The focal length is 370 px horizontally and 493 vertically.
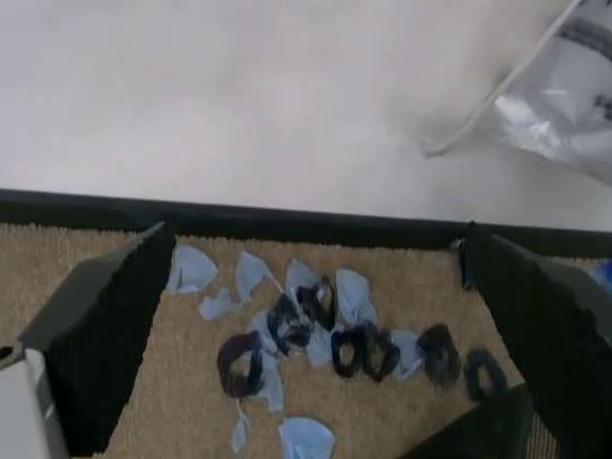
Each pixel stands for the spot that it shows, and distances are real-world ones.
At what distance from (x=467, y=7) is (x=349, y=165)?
0.164m

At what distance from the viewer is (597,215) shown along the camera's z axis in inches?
20.70

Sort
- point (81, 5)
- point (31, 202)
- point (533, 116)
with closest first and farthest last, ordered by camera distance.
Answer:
point (81, 5), point (533, 116), point (31, 202)

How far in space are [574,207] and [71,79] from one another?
1.968 ft

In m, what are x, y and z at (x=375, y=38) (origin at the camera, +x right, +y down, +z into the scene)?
(0.056, -0.117, 0.306)

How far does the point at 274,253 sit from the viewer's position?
49.2cm

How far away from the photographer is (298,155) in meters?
0.398

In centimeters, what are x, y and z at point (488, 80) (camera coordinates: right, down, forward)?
(16.5, -10.1, 34.4)

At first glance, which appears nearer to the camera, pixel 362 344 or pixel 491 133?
pixel 491 133

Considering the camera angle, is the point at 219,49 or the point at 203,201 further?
the point at 203,201

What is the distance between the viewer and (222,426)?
409 mm

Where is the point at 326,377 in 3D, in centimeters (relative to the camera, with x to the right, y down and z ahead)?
(2.4, 13.5, 45.0)

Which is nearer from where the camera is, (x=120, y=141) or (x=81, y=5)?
(x=81, y=5)

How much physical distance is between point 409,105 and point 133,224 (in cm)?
34.1

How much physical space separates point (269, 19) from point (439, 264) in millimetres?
371

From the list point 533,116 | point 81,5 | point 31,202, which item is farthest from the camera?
point 31,202

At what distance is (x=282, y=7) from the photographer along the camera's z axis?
0.282 metres

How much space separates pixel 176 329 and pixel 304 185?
20.2 cm

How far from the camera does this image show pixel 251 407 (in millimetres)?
421

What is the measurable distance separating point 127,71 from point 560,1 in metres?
0.350

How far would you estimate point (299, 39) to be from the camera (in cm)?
30.2

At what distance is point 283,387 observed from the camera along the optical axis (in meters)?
0.435

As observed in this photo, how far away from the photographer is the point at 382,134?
387mm
